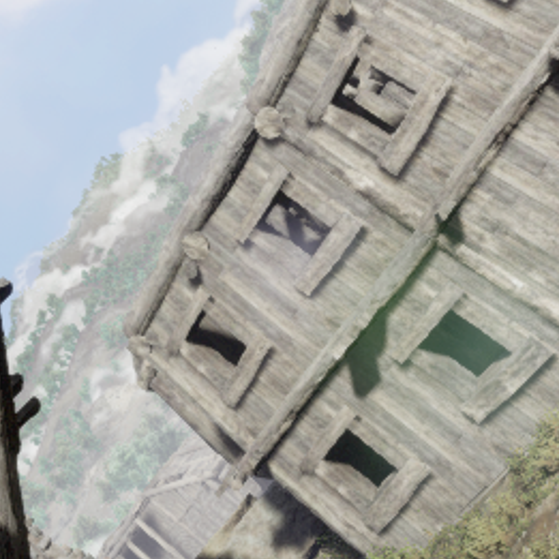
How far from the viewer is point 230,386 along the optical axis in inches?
428

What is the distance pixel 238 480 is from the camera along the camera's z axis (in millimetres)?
13969

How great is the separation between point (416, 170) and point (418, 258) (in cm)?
113

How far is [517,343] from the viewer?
30.0ft

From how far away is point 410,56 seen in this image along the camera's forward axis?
28.0ft

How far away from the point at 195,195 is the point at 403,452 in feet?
15.5

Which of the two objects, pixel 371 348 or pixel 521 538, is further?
pixel 371 348

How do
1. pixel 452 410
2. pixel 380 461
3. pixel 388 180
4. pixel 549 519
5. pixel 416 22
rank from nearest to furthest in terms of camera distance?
pixel 549 519
pixel 416 22
pixel 388 180
pixel 452 410
pixel 380 461

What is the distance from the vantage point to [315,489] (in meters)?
10.9

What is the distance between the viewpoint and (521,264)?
882 centimetres

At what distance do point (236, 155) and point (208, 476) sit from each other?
40537 mm

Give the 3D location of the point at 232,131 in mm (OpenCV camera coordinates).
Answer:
(-705, -2155, 9688)

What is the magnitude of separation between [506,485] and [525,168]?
4033 millimetres

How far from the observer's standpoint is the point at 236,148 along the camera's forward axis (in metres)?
9.69

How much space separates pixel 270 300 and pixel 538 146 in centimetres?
414

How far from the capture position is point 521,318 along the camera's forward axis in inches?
356

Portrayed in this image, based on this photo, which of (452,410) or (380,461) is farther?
(380,461)

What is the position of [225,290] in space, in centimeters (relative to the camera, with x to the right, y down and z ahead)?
(-86, 12, 1052)

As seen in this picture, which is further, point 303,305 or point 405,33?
point 303,305

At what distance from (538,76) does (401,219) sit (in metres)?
2.33

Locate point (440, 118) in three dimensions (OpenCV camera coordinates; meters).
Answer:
(1.93, -2.02, 8.65)

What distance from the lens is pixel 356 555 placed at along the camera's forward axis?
13548 mm

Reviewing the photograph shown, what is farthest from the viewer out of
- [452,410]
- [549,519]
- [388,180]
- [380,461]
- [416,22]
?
[380,461]
